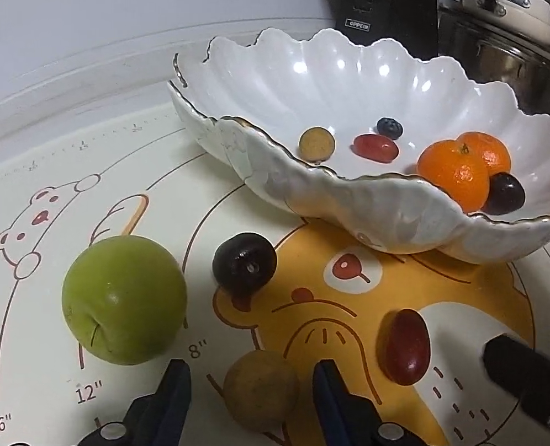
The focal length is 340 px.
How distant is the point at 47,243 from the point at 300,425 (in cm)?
17.2

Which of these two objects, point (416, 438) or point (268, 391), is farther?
point (268, 391)

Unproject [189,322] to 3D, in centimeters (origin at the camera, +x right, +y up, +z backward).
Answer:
(-3.7, -4.2, -13.8)

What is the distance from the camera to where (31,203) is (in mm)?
199

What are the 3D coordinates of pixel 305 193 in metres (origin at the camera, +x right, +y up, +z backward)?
(0.012, 0.012, -0.131)

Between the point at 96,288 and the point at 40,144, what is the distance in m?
0.260

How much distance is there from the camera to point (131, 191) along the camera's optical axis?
20.7 centimetres

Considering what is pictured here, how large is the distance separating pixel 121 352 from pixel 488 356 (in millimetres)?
128

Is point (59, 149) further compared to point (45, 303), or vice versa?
point (59, 149)

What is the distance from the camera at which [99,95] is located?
13.58 inches

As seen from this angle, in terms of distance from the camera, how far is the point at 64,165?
235mm

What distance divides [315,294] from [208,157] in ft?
0.440

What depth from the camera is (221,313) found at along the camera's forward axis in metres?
0.142

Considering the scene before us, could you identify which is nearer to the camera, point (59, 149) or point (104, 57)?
point (59, 149)

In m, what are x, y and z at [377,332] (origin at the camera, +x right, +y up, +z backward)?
(0.046, -0.046, -0.139)

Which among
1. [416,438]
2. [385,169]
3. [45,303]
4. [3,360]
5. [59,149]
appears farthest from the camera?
[59,149]

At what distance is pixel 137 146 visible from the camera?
9.91 inches

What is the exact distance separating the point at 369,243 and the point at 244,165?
63 mm

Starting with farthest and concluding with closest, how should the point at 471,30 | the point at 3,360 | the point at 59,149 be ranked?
1. the point at 471,30
2. the point at 59,149
3. the point at 3,360

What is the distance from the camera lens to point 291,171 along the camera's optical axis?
12.1cm

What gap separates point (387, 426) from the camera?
7.2 centimetres

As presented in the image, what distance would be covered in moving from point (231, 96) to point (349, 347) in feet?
0.642

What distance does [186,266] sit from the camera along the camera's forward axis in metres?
0.161
